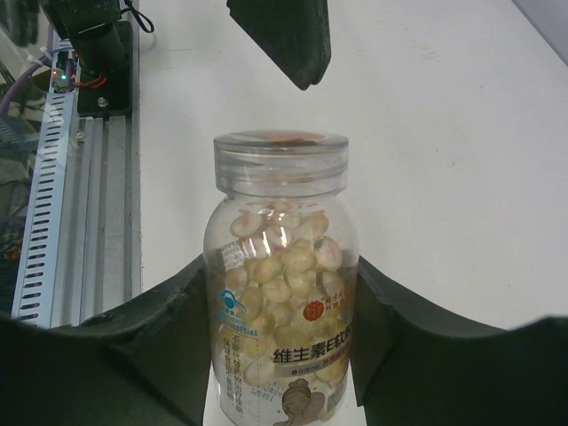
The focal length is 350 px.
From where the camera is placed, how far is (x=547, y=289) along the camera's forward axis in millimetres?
390

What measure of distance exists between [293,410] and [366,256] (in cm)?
30.5

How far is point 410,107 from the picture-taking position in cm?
51.3

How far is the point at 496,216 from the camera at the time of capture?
431 mm

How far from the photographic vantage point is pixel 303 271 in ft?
0.30

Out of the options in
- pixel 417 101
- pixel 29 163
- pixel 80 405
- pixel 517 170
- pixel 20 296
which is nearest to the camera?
pixel 80 405

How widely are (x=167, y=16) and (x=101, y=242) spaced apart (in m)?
0.42

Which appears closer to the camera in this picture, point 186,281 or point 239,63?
point 186,281

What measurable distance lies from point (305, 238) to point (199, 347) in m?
0.05

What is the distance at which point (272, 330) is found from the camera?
9.6cm

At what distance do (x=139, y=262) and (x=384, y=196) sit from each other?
0.30m

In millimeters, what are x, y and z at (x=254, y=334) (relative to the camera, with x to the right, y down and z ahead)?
(-9, 33, 97)

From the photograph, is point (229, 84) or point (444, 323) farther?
point (229, 84)

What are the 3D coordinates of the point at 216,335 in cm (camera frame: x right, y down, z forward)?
(-2.2, 3.9, 11.0)

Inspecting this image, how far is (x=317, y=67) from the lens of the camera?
0.13 metres

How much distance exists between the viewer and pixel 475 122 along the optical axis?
508 millimetres

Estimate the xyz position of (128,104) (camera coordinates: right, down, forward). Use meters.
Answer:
(-0.217, -0.154, 0.474)

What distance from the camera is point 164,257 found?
38.0cm

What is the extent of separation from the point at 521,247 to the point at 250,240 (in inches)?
17.19

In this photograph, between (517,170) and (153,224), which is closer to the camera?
(153,224)

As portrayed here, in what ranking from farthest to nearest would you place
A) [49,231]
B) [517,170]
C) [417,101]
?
[417,101] → [517,170] → [49,231]

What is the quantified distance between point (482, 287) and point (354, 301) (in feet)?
1.11

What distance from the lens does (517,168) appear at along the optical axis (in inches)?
18.55
